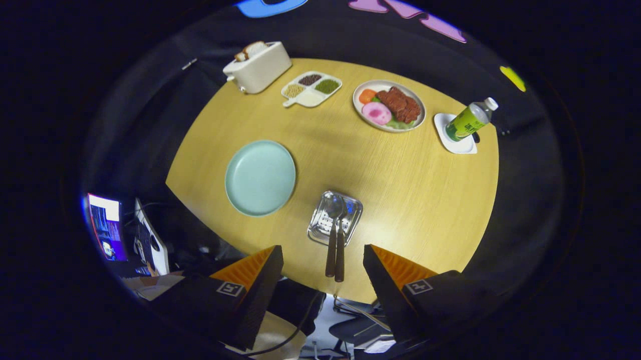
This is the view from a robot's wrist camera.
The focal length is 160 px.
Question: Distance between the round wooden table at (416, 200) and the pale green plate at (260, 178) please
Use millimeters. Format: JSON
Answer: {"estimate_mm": 370}

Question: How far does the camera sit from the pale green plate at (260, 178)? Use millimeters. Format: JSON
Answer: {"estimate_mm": 384}

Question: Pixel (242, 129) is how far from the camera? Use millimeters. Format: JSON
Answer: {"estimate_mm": 429}

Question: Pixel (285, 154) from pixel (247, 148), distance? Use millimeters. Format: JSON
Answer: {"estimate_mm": 111}

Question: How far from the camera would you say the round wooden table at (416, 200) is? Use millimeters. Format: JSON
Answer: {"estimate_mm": 322}

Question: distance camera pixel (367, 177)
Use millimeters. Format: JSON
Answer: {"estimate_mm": 349}

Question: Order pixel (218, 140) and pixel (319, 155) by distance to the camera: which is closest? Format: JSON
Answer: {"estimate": "pixel (319, 155)"}

